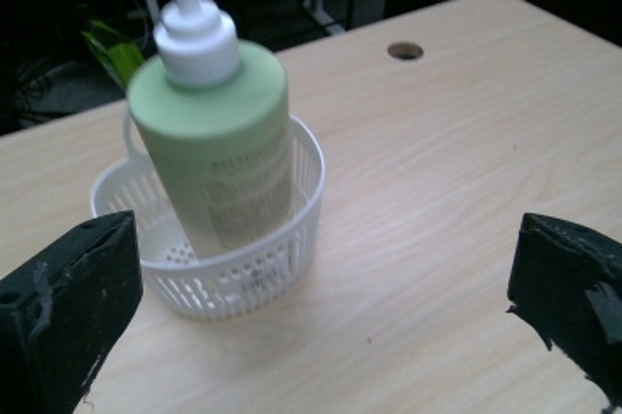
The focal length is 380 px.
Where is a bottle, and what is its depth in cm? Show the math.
Pixel: (208, 86)
Edges: (146, 149), (286, 86)
Span in the image = sqrt((286 - 146)^2 + (149 - 86)^2) = 154 px
Real span ≈ 7.4 cm
Distance = focal length * real span / span in the image = 380 * 7.4 / 154 = 18.3 cm
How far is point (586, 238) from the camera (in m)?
0.07
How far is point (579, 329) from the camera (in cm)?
7.1
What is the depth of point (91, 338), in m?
0.07
